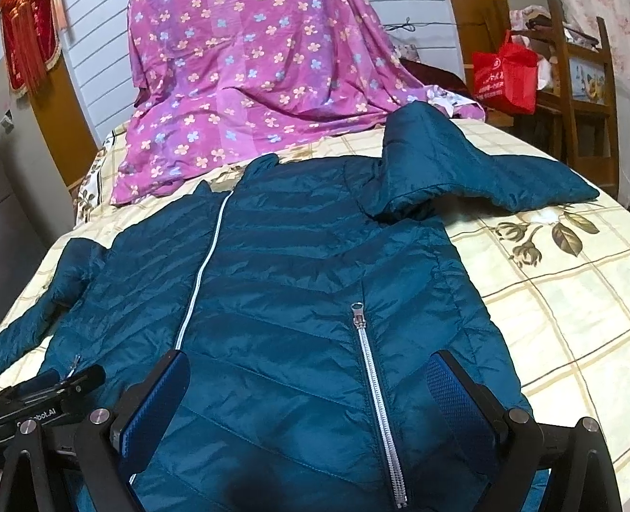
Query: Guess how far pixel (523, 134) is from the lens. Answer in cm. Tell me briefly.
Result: Roughly 88.2 centimeters from the viewpoint.
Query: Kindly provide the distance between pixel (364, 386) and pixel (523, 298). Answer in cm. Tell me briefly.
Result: Just about 17.5 centimeters.
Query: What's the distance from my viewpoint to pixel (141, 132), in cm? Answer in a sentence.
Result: The camera is 81.9 centimeters from pixel (141, 132).
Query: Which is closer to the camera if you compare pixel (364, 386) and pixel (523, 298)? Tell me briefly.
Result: pixel (364, 386)
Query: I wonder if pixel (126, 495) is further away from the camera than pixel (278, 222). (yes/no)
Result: no
